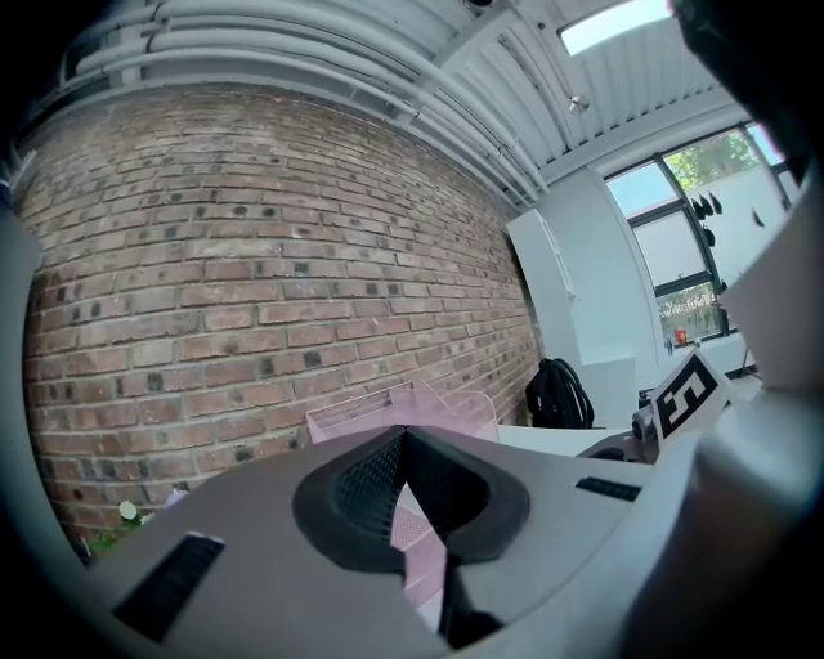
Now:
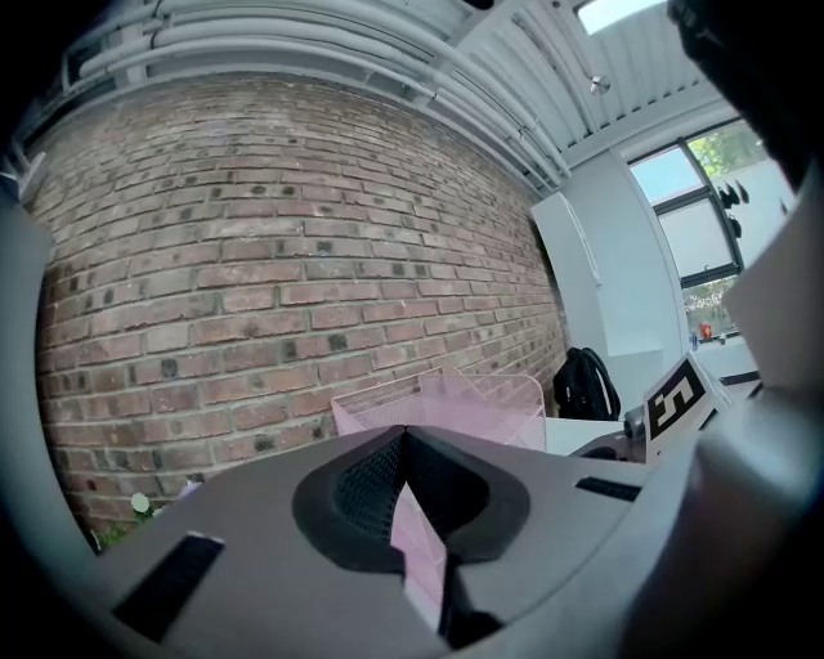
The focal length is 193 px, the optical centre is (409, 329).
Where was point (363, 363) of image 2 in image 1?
[337, 378]
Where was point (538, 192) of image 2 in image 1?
[516, 207]
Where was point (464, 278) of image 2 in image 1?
[436, 295]
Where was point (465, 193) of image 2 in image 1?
[441, 212]
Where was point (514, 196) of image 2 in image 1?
[491, 212]
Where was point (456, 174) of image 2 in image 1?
[433, 193]
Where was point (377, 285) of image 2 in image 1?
[351, 304]
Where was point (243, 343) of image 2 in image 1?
[224, 359]
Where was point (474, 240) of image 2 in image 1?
[448, 257]
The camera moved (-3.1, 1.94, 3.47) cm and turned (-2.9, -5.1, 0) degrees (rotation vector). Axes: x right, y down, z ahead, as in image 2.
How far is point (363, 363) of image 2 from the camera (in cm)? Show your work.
Same point in image 1: (337, 378)
Lens distortion: small
Without the rotation = (337, 378) rotated by (2.9, 5.1, 0) degrees = (357, 366)
Parallax in x = 357 - 363 = -6 px, too small to triangulate
Depth ≈ 44.2 cm
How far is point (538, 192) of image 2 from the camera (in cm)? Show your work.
Same point in image 1: (516, 207)
Lens distortion: too large to triangulate
Depth ≈ 187.5 cm
